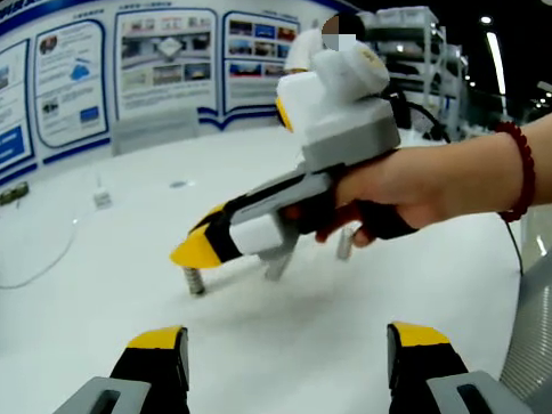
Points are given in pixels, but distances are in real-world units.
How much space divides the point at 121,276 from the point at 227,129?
2311 mm

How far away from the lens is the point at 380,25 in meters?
1.748

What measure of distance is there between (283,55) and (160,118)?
198.1 centimetres

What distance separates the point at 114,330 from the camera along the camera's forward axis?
169mm

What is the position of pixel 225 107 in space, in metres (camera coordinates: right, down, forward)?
(-0.509, -0.990, 2.234)

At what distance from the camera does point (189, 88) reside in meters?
1.941

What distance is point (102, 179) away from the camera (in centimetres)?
57.8

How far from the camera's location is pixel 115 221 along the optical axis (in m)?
0.353

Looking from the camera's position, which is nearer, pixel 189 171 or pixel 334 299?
pixel 334 299

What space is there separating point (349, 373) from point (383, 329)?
55mm

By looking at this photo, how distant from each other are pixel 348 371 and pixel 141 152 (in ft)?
3.383

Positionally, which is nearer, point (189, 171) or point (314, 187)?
point (314, 187)

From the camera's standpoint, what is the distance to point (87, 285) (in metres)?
0.215

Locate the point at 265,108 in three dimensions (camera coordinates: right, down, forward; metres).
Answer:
(-0.123, -1.081, 2.510)

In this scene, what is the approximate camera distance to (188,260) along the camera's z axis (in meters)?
0.168

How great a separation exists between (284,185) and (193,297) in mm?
142

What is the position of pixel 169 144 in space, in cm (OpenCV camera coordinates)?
(-48.5, -28.7, 99.8)

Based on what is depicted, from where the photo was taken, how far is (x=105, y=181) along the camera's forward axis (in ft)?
1.829

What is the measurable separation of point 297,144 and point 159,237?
25.19 inches

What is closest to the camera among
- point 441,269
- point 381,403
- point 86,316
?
point 381,403

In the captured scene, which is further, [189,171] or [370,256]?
[189,171]

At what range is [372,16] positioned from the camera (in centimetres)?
186.3

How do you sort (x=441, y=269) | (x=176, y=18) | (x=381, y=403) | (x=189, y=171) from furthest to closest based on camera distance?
(x=176, y=18)
(x=189, y=171)
(x=441, y=269)
(x=381, y=403)
